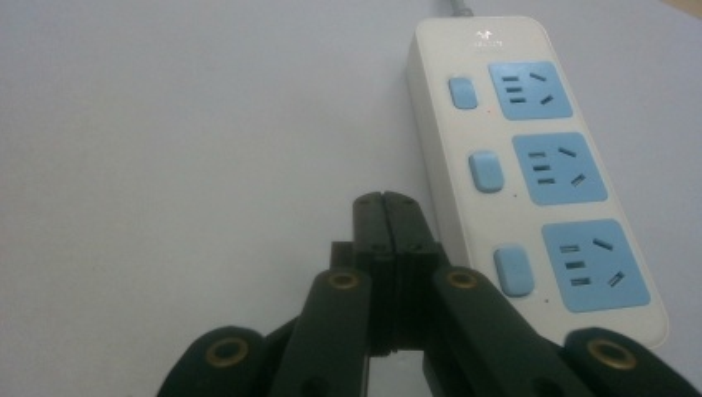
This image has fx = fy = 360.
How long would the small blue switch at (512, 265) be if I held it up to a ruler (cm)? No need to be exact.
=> around 2cm
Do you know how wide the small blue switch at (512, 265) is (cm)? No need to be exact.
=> around 1cm
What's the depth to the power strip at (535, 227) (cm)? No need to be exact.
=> around 14cm
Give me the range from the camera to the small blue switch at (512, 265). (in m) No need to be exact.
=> around 0.13m
